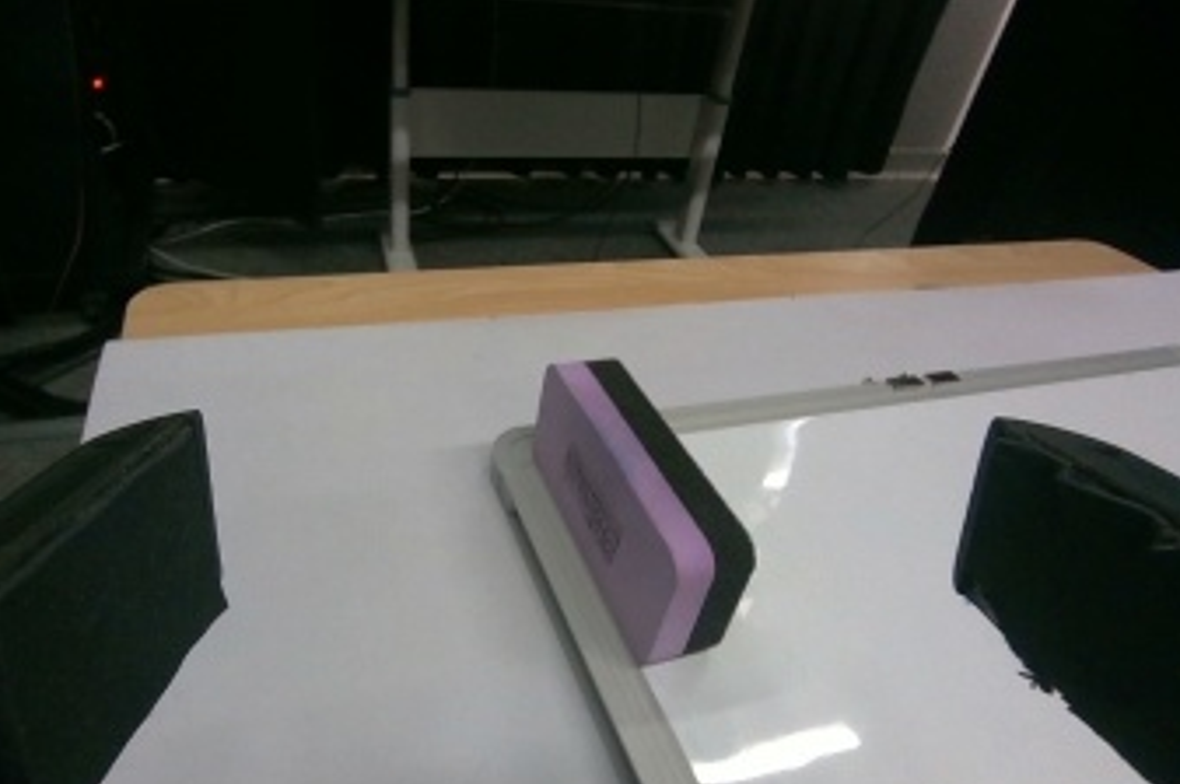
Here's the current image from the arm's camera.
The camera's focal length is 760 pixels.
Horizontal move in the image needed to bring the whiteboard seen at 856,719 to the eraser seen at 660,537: left.
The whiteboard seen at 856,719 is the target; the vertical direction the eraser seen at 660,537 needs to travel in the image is down.
